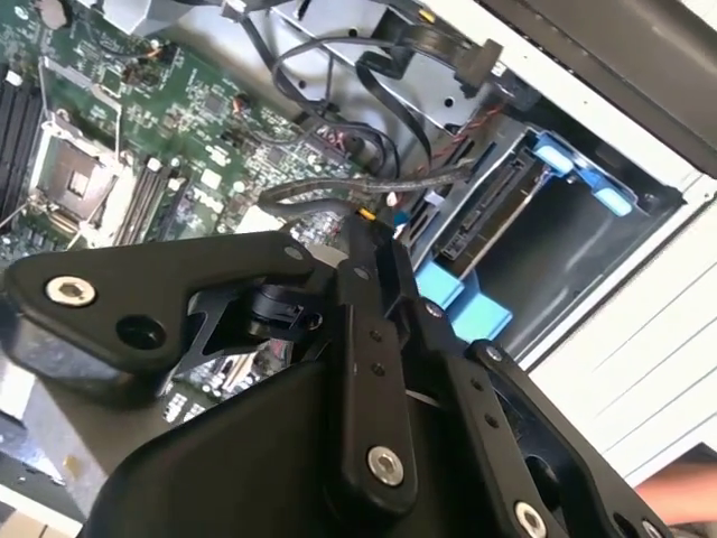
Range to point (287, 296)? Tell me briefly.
Somewhere near 10.5 centimeters.

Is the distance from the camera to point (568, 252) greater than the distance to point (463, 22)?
Yes.

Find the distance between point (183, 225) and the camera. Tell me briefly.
Estimated at 37.3 centimeters.

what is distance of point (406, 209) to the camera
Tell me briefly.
I'd estimate 27.9 centimeters.

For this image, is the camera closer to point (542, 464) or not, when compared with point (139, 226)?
Yes.

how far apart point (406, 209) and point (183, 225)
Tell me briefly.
Just about 20.1 centimeters.

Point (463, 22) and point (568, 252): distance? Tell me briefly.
That's roughly 13.6 centimeters.

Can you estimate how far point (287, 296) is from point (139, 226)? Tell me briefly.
That's roughly 30.7 centimeters.

